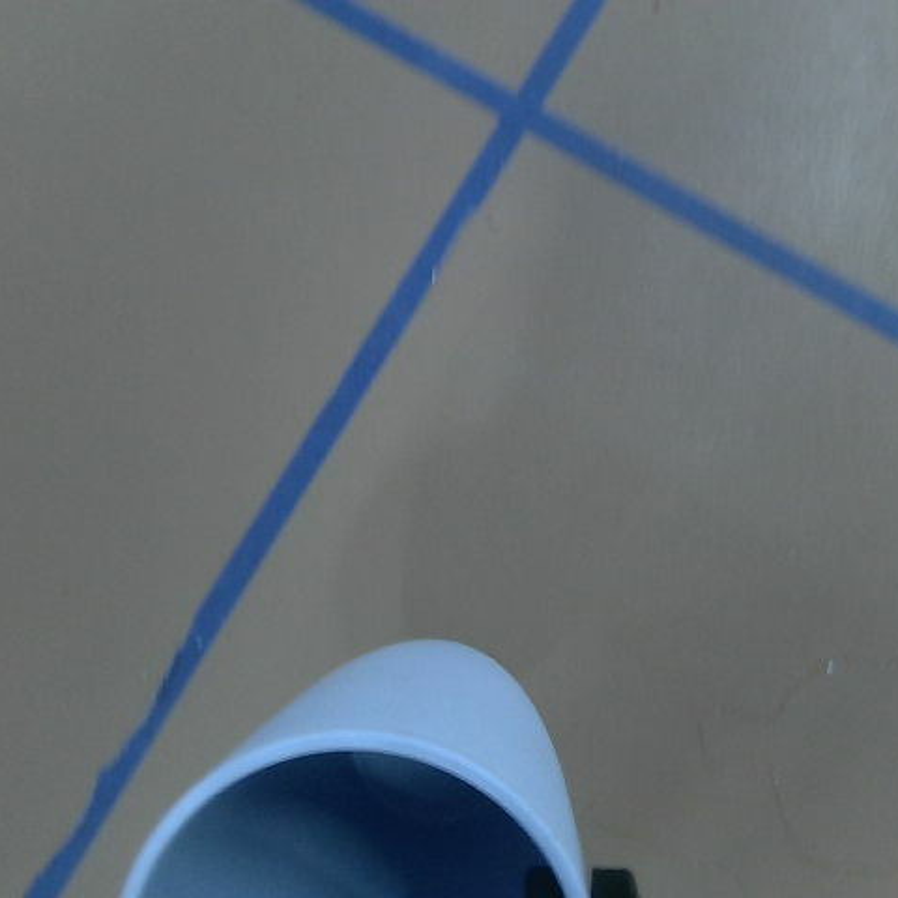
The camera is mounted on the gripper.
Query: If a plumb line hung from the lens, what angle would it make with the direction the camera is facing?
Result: 8 degrees
